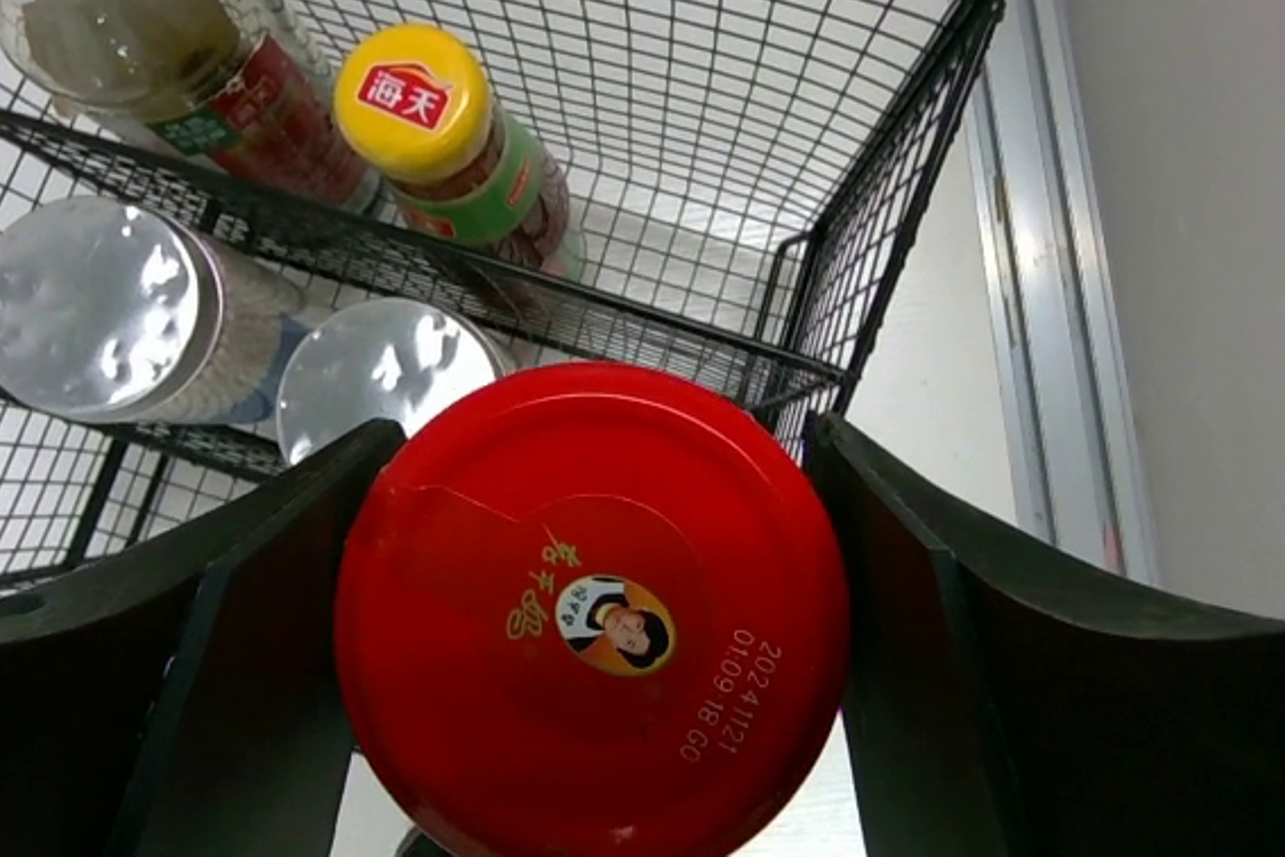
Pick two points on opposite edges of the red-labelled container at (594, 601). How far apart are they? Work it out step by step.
True span ~ 6.0 cm
Opposite edges: (338, 609), (846, 609)
Apparent span = 846 - 338 = 508 px
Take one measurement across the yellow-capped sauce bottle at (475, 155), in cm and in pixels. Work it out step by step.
True span ~ 3.6 cm
Opposite edges: (403, 213), (517, 123)
Apparent span = sqrt((517 - 403)**2 + (213 - 123)**2) = 145 px
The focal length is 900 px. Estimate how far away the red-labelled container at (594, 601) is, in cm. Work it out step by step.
Depth = focal length * true span / apparent span = 900 * 6.0 / 508 = 10.6 cm
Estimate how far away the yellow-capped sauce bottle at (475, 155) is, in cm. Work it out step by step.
Depth = focal length * true span / apparent span = 900 * 3.6 / 145 = 22.3 cm
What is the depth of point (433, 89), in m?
0.190
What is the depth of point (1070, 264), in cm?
43.3
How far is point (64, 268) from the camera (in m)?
0.225
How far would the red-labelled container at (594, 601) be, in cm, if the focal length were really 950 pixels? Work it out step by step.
Depth = focal length * true span / apparent span = 950 * 6.0 / 508 = 11.2 cm
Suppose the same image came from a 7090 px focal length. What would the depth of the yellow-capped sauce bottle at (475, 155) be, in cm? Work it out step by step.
Depth = focal length * true span / apparent span = 7090 * 3.6 / 145 = 176.0 cm
